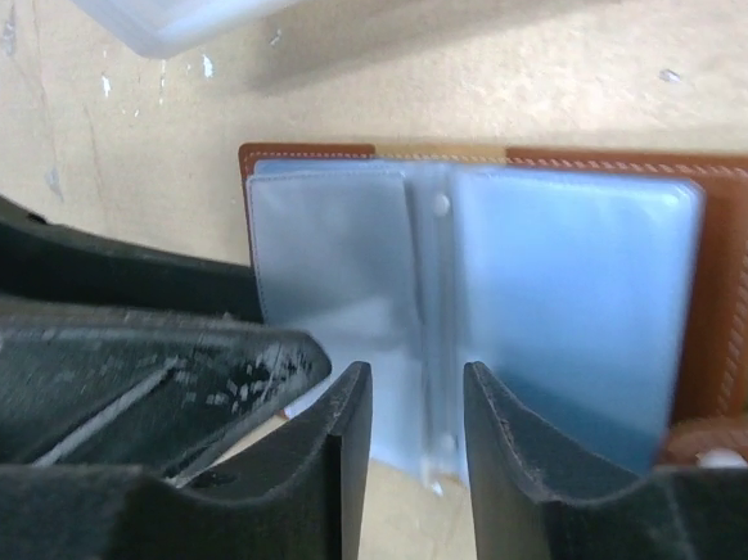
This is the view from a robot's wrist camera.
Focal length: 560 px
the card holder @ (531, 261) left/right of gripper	Right
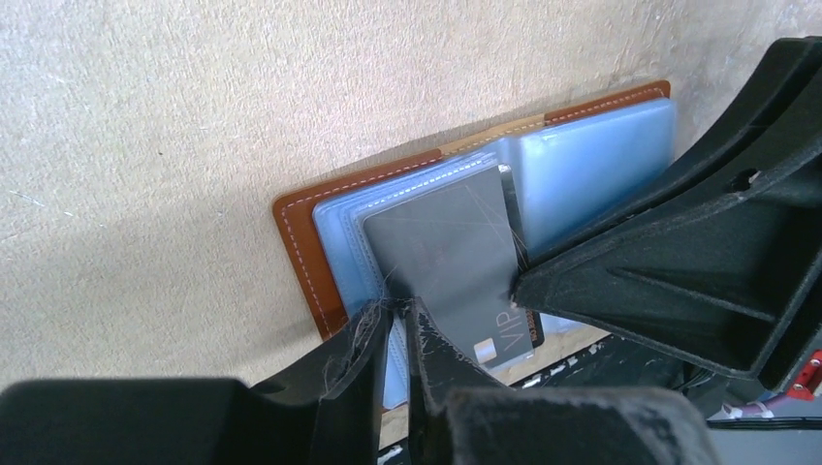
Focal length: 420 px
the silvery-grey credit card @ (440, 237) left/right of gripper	Right
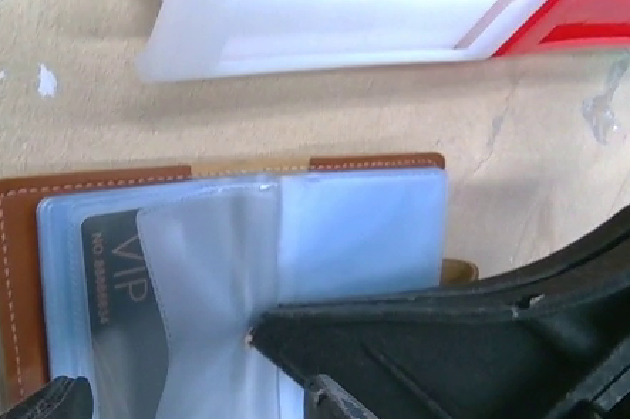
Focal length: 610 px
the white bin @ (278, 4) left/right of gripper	Right
